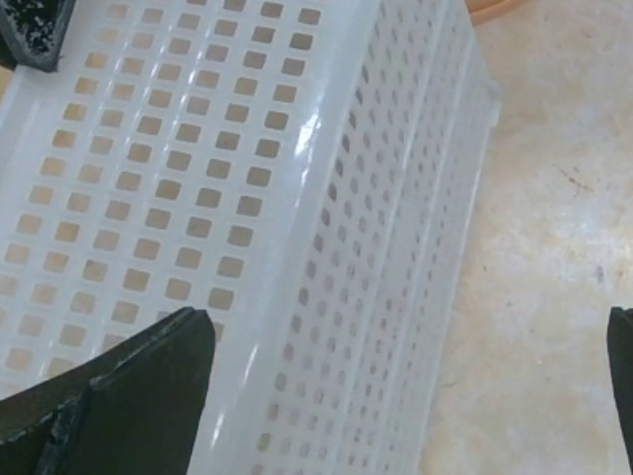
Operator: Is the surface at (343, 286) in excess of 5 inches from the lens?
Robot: Yes
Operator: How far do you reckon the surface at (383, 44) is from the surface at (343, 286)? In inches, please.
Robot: Close to 3.6 inches.
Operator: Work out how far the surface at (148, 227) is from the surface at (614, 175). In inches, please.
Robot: 12.9 inches or so.
